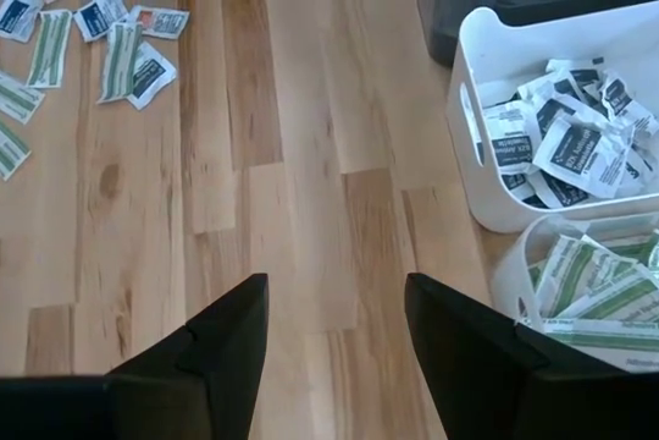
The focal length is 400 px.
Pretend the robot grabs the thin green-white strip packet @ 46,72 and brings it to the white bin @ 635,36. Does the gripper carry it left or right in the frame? right
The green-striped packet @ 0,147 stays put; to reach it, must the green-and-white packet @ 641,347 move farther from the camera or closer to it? farther
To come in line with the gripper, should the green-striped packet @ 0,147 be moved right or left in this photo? right
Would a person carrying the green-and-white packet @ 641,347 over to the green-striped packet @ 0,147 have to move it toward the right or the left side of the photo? left
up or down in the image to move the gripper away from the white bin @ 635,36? down
